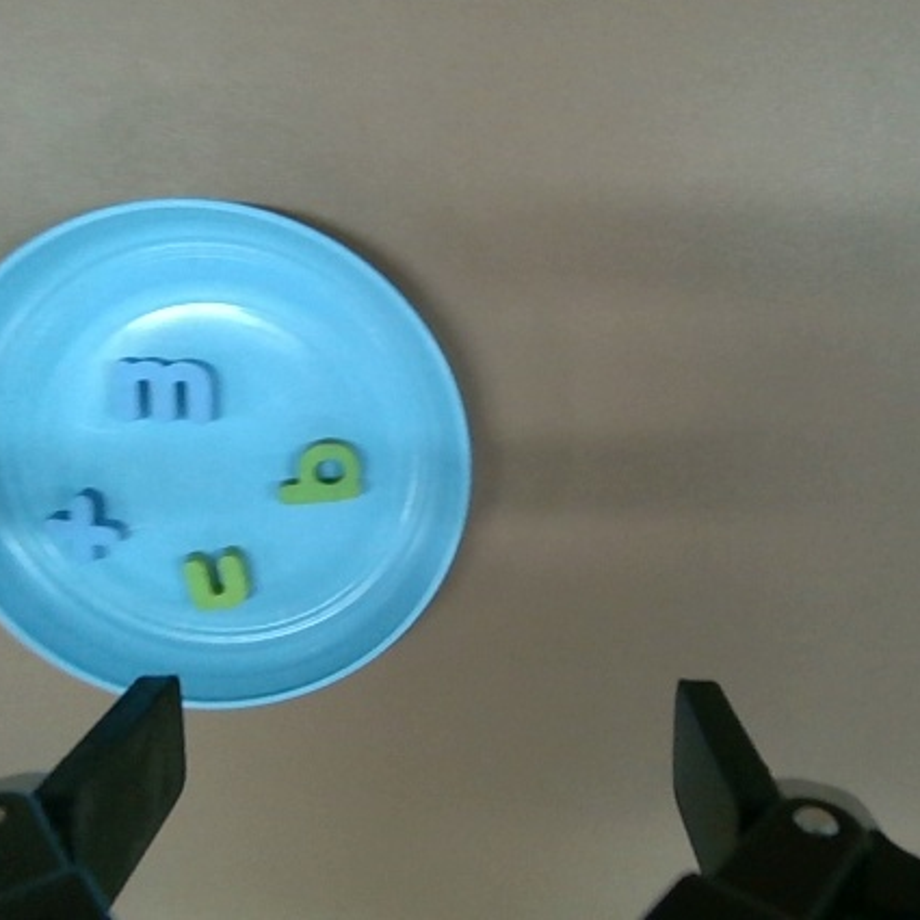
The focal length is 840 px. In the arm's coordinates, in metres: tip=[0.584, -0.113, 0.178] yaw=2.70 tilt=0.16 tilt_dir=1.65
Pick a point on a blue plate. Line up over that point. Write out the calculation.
Blue plate: at (198, 434)
Where the gripper would land: (419, 470)
Offset right in the image ≈ -0.086 m
Offset up in the image ≈ 0.016 m
Image right, in the arm's axes = (cos(yaw), sin(yaw)) = (cos(2.70), sin(2.70)) = (-0.904, 0.427)
Image up, in the arm's axes = (-sin(yaw), cos(yaw)) = (-0.427, -0.904)
Move = offset right × image right + offset up × image up = -0.086 × (-0.904, 0.427) + 0.016 × (-0.427, -0.904) = (0.071, -0.051) m
New position = tip + move = (0.584, -0.113) + (0.071, -0.051) = (0.655, -0.164) m
Distance to move = √(0.071² + (-0.051)²) = 0.087 m
Already lined up (within 0.02 m)? 0.087 ≥ 0.02, so no
